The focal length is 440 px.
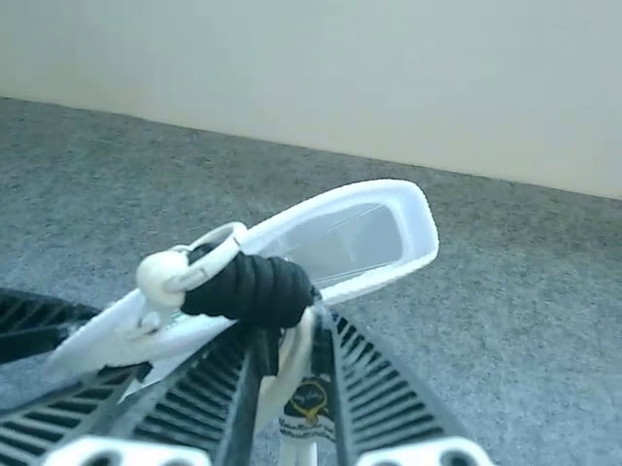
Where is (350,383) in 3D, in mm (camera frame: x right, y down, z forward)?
(6, 33, 96)

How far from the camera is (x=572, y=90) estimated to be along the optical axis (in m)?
0.414

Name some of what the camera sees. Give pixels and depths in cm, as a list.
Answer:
- pale wall (389, 68): 44.1 cm

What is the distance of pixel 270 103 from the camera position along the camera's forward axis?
1.613 ft

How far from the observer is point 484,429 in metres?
0.268

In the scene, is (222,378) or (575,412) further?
(575,412)

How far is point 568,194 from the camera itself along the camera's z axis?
46.6cm

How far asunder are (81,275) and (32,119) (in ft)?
0.953

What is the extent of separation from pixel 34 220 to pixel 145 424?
0.383 m

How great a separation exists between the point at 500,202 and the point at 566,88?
12.1 centimetres

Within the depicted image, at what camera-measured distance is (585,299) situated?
1.165 feet

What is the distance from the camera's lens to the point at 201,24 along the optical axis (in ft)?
1.492

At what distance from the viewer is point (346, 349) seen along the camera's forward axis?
10.8cm

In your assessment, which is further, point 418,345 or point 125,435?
point 418,345

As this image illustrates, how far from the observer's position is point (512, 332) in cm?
32.5

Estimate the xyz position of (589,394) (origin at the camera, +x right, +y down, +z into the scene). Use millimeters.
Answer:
(176, 107, 290)

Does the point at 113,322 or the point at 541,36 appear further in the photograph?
the point at 541,36

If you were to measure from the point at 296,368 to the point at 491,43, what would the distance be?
0.391 m
